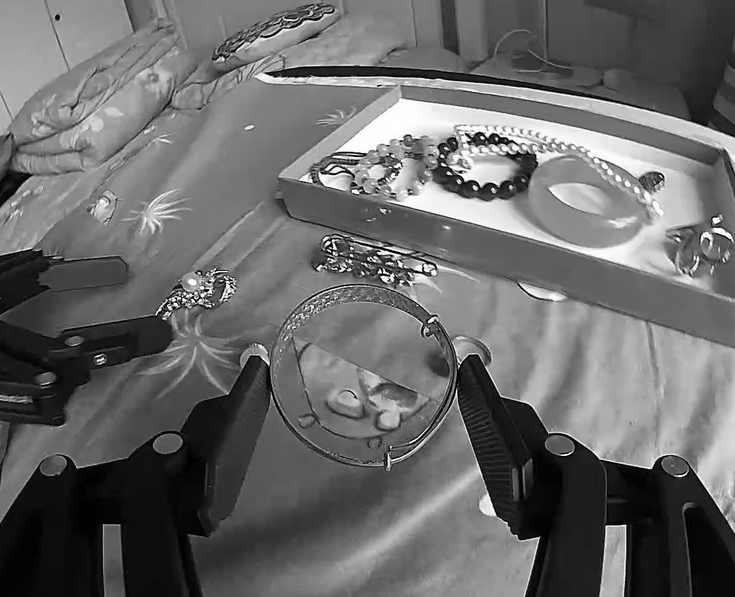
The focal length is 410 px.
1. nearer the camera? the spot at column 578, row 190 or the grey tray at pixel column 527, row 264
The nearer one is the grey tray at pixel column 527, row 264.
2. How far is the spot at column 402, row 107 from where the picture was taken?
Its depth is about 0.331 metres.
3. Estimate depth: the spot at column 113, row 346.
The spot at column 113, row 346 sits about 0.151 metres away.
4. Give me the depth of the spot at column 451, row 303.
Estimated at 0.200 metres.
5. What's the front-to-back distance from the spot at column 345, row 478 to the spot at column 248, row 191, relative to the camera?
The spot at column 248, row 191 is 0.154 metres farther back.
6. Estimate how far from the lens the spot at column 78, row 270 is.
Roughly 0.208 metres from the viewpoint.
